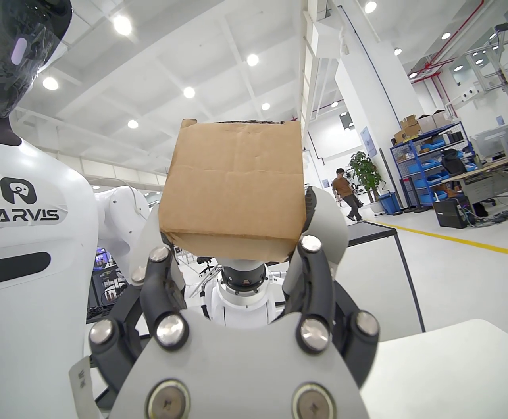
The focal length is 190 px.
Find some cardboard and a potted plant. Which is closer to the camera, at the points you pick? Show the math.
Cardboard: pixel (233, 198), depth ≈ 10.8 cm
Potted plant: pixel (364, 169), depth ≈ 468.1 cm
Depths: 10.8 < 468.1
Closer: cardboard
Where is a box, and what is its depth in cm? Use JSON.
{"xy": [426, 121], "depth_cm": 374.9}
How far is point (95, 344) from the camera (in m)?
0.063
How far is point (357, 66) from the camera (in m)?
4.143
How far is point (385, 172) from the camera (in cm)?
424.9
